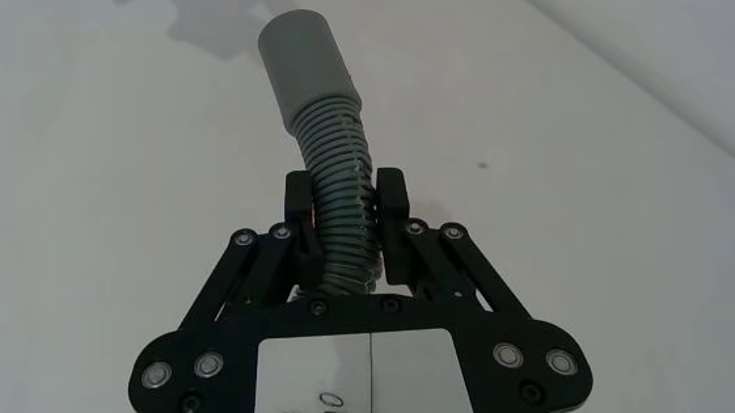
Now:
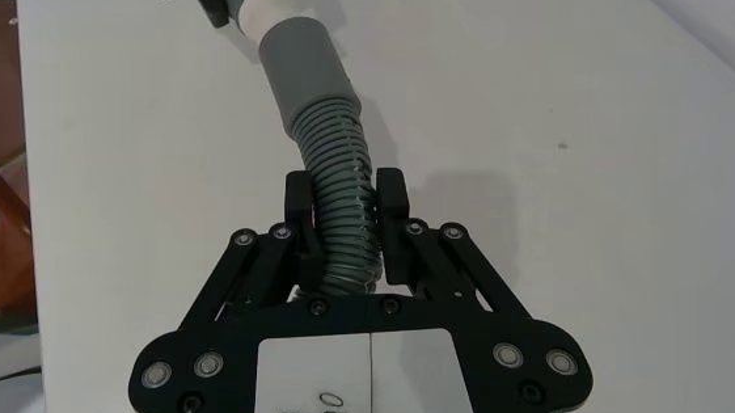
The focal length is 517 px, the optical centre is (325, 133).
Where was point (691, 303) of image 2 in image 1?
[607, 313]
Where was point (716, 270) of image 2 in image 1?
[626, 276]
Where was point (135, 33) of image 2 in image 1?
[3, 75]
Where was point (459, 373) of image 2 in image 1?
on the gripper
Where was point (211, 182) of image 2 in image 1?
[93, 236]
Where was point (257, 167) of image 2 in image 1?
[146, 213]
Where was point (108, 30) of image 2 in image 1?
out of view
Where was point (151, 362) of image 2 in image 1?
on the gripper
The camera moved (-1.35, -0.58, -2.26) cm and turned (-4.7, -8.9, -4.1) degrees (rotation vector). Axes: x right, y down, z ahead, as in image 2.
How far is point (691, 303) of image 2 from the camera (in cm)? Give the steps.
In image 1: (607, 313)
Lens distortion: small
Without the rotation = (607, 313) rotated by (4.7, 8.9, 4.1) degrees = (698, 306)
Disparity in x = 698 - 691 = 7 px, too small to triangulate
Estimated depth: about 25.8 cm
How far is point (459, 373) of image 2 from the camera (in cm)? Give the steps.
In image 1: it moves with the camera, so can't triangulate
Estimated depth: about 10.3 cm
